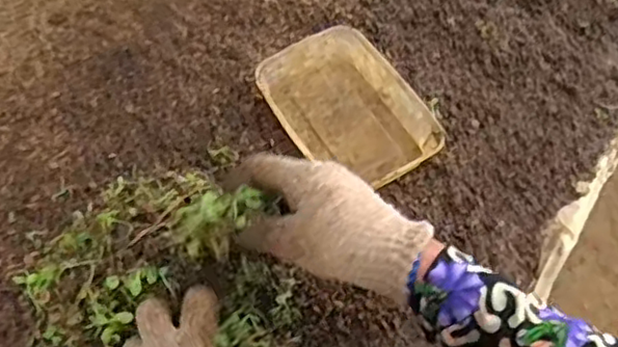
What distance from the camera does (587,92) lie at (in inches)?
27.52

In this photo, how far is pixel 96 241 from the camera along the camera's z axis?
0.526 m

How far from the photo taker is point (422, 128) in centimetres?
63.1

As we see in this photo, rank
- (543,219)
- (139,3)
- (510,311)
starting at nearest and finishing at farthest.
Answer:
(510,311) → (543,219) → (139,3)

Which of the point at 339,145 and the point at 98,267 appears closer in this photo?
the point at 98,267

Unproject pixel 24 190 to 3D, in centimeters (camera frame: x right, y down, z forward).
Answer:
(-25.1, 1.5, 59.0)

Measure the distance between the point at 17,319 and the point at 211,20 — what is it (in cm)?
36.9

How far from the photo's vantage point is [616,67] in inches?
28.27

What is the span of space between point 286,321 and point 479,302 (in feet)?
0.577

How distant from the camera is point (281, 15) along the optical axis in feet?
2.457

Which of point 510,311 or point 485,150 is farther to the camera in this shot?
point 485,150

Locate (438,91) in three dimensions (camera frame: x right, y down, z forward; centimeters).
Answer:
(13.3, -8.4, 69.1)

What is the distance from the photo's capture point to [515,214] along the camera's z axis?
2.014 feet

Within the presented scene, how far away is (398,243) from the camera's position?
16.78 inches

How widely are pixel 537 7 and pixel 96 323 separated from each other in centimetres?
60.5

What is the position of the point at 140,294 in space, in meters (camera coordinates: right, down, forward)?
(-0.127, 0.091, 0.508)

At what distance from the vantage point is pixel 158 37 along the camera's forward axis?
27.88 inches

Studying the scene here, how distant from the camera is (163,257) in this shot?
51.2 centimetres

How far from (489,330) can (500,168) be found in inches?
10.44

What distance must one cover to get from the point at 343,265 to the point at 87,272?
210 millimetres

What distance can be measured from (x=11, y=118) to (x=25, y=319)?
8.53 inches

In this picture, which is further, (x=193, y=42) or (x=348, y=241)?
(x=193, y=42)

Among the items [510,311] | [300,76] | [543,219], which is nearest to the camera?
[510,311]
